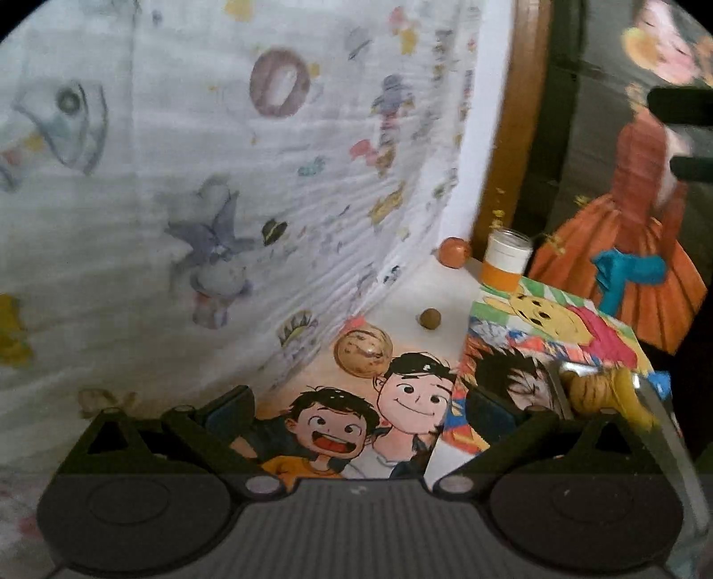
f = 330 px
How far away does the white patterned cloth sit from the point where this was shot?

The white patterned cloth sits about 11.0 centimetres away.

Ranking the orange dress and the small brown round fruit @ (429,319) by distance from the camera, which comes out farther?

The orange dress is more distant.

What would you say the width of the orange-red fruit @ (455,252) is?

Around 6.4 centimetres across.

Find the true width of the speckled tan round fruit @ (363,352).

Somewhere near 5.3 centimetres.

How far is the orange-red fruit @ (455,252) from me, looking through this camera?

Approximately 61.0 centimetres.

